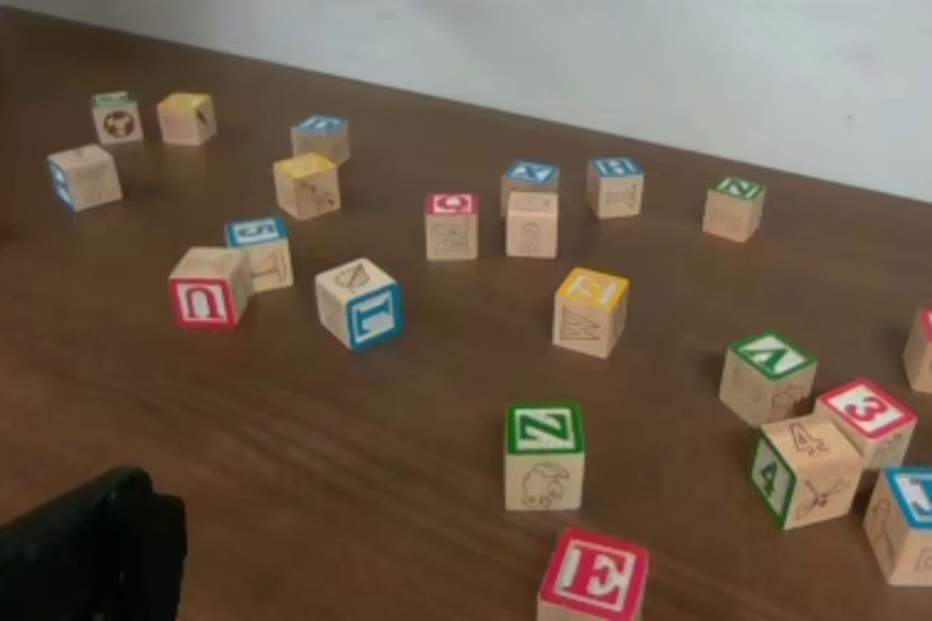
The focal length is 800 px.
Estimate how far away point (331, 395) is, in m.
0.373
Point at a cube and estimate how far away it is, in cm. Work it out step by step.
Location: (928, 526)
Edges: (927, 469), (927, 585)
Size in the image = 585 − 469 = 116 px
Physical size ≈ 4.1 cm
Distance from the camera = focal length × physical size ÷ size in the image = 800 × 4.1 ÷ 116 = 28.3 cm
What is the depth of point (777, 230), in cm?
54.0
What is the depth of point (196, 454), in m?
0.336
